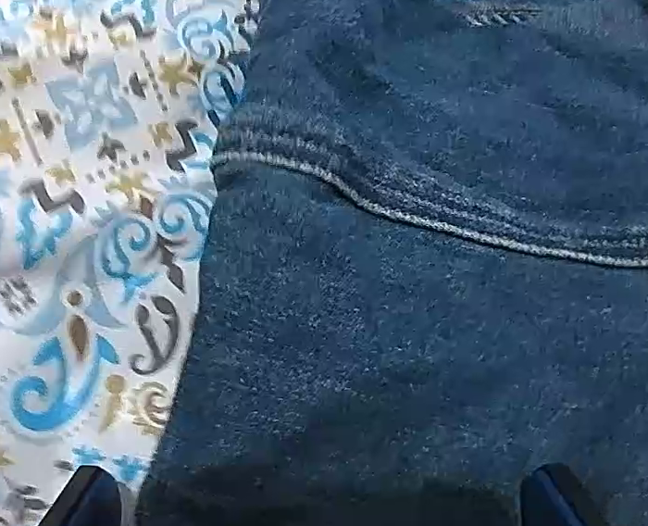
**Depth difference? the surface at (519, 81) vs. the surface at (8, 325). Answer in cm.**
4.8

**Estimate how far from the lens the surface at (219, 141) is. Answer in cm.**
12.9

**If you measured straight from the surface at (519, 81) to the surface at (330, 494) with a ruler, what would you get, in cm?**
13.1

